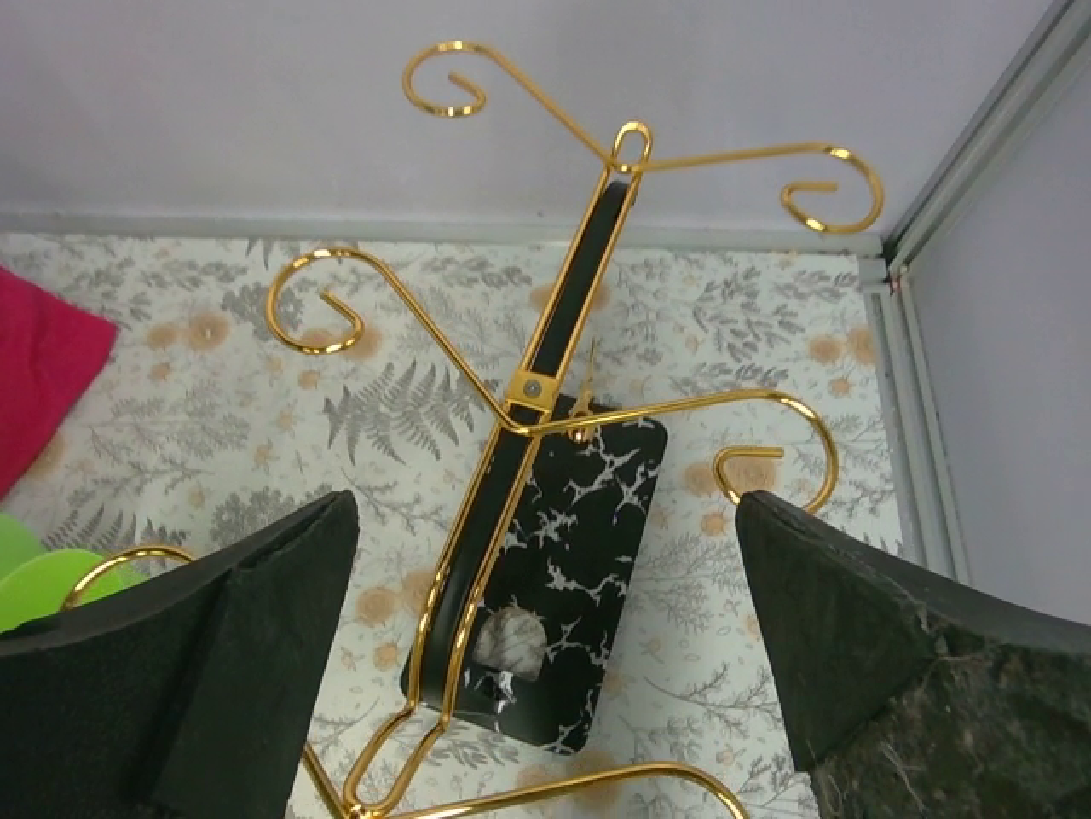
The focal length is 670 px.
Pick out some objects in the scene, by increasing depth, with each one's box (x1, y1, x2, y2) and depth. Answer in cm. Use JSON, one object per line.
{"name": "green plastic object", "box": [0, 549, 141, 633], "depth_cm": 37.0}
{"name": "green plastic object", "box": [0, 514, 46, 582], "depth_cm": 41.5}
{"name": "red cloth", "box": [0, 268, 118, 497], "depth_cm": 58.7}

